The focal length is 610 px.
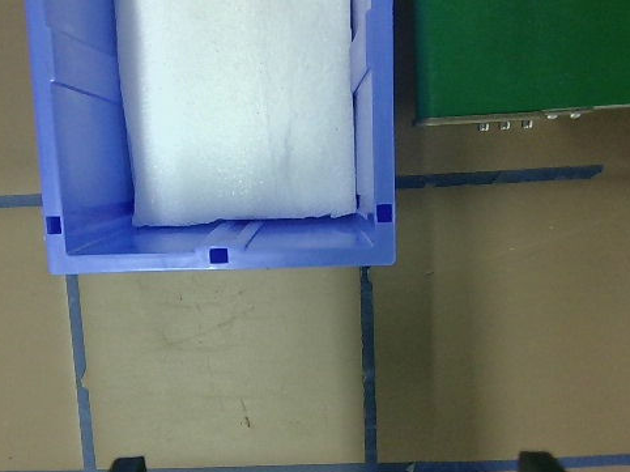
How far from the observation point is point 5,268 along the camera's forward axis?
1.584 feet

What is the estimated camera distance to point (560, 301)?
49.2 centimetres

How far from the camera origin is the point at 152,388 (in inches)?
19.53

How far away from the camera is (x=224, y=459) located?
504 mm

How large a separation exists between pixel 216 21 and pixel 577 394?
15.92 inches

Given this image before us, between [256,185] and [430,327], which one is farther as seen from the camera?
[430,327]

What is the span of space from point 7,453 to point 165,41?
36.8 centimetres

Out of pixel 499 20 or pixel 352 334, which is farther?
pixel 352 334

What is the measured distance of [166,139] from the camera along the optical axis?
17.27 inches

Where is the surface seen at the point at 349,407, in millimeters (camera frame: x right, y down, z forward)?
(28, 142, 500)

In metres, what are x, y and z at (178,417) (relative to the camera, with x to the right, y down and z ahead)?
(-0.115, 0.152, 0.499)

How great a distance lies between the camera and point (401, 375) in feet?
1.632

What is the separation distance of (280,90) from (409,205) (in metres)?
0.135

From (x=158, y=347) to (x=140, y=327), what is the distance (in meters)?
0.022

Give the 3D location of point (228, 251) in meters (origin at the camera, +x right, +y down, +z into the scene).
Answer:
(-0.049, 0.009, 0.341)

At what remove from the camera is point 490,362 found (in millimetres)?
497

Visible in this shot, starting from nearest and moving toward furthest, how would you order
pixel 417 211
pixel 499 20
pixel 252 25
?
pixel 499 20, pixel 252 25, pixel 417 211

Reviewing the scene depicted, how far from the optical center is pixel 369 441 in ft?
1.652

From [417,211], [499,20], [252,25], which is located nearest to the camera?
[499,20]

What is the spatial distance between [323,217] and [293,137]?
2.46 inches

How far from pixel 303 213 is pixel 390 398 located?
17.4cm

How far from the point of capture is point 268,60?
1.425 ft

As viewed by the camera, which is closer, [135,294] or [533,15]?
[533,15]
